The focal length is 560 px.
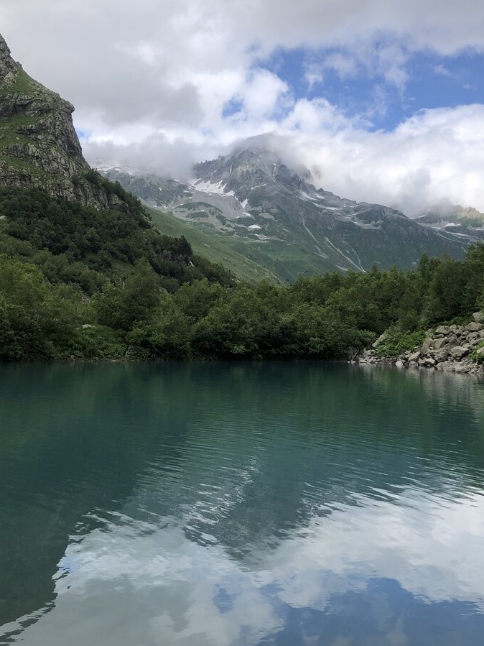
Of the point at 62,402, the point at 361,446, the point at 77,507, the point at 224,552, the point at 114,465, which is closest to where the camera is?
the point at 224,552

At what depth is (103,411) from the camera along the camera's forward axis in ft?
143

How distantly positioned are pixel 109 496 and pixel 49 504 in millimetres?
2290

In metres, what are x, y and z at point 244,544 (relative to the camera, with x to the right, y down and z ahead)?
(0.09, 6.79, 17.48)

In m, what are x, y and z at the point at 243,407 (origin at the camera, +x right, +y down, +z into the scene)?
(0.18, 7.19, 47.86)

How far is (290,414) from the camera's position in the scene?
44623 mm

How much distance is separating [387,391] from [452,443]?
27.7m

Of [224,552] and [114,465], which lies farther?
[114,465]

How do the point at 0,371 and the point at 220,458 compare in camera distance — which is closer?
the point at 220,458

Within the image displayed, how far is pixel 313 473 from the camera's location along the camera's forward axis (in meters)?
26.2

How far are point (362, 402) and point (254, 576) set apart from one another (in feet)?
127

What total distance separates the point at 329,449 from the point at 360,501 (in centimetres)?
951

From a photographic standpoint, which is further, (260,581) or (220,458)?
(220,458)

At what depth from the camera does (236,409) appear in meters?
46.8

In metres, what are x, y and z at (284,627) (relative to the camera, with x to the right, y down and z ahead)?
(0.94, 6.63, 12.43)

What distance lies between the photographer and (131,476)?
81.6ft

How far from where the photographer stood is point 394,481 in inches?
990

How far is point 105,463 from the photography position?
27.0 metres

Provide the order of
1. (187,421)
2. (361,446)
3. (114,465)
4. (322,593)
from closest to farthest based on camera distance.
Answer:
(322,593), (114,465), (361,446), (187,421)

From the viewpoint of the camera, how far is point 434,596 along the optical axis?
1415cm

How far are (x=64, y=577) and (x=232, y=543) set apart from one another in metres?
4.99

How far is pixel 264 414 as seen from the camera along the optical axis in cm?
4454

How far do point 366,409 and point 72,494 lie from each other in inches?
1181
